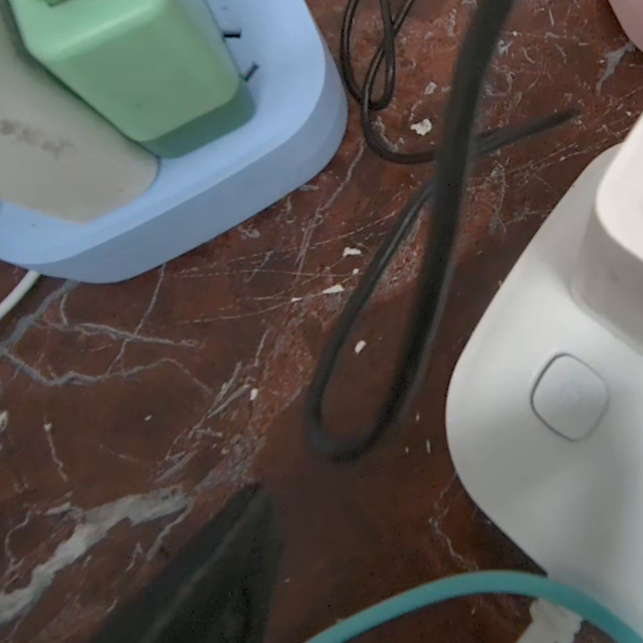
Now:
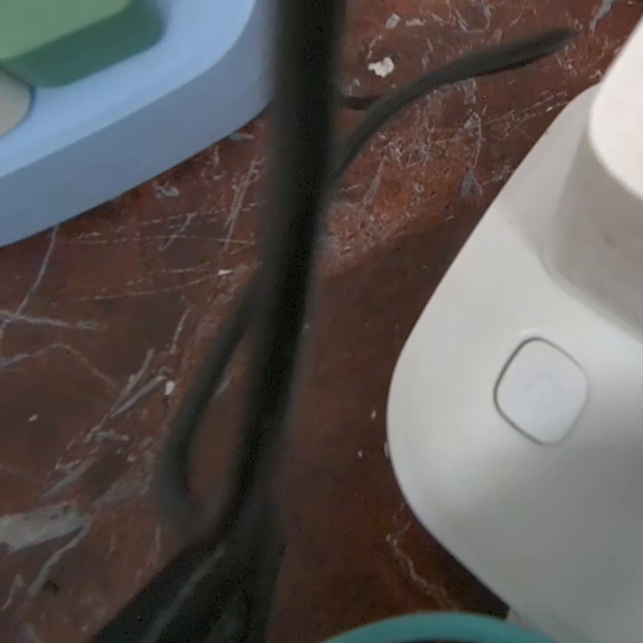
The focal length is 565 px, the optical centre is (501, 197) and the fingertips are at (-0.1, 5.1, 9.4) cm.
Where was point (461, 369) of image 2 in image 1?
[504, 379]
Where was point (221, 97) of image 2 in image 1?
[296, 159]
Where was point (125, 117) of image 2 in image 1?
[226, 179]
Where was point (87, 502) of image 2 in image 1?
[190, 486]
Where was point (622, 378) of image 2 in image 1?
[634, 387]
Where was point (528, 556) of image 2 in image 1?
[561, 530]
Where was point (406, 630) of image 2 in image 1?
[456, 588]
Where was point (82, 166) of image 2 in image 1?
[191, 217]
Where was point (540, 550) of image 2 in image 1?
[570, 525]
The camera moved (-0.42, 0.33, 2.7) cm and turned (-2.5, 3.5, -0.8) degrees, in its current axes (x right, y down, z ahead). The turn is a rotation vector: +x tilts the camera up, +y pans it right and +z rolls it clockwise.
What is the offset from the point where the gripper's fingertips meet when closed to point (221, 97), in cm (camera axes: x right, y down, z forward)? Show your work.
Match in image 1: (296, 159)
Lens distortion: small
Corrected for the turn = (296, 159) rotated by (2.5, -3.5, 0.8) degrees = (256, 130)
Disparity in x = 256 - 221 = 35 px
Pixels from centre = 256 - 501 = -245 px
Depth = (focal length * move right - pixels from centre * move ahead) / disparity = (565 * (-0.42) - (-245) * 2.7) / 35 = (-237.3 - (-661.5)) / 35 = 424.2 / 35 = 12.1 cm
Right of the camera = (x - centre x) * depth / focal length = (221 - 501) * 12.1 / 565 = -6.0 cm
Down from the camera = (y - centre y) * depth / focal length = (97 - 197) * 12.1 / 565 = -2.1 cm
From the fingertips = (right, down, depth) - fingertips = (-6.0, -2.1, 12.1) - (-0.1, 5.1, 9.4) = (-5.9, -7.2, 2.7) cm
If I closed now, would that point be between the fingertips? no
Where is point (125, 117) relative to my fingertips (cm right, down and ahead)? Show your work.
Match in image 1: (226, 179)
Lens distortion: small
Corrected for the turn = (226, 179) rotated by (2.5, -3.5, 0.8) degrees = (182, 149)
Disparity in x = 182 - 125 = 57 px
Pixels from centre = 182 - 501 = -319 px
Depth = (focal length * move right - pixels from centre * move ahead) / disparity = (565 * (-0.42) - (-319) * 2.7) / 57 = (-237.3 - (-861.3)) / 57 = 624 / 57 = 10.9 cm
Right of the camera = (x - centre x) * depth / focal length = (125 - 501) * 10.9 / 565 = -7.3 cm
Down from the camera = (y - centre y) * depth / focal length = (117 - 197) * 10.9 / 565 = -1.5 cm
From the fingertips = (right, down, depth) - fingertips = (-7.3, -1.5, 10.9) - (-0.1, 5.1, 9.4) = (-7.2, -6.6, 1.5) cm
If I closed now, would that point be between the fingertips? no
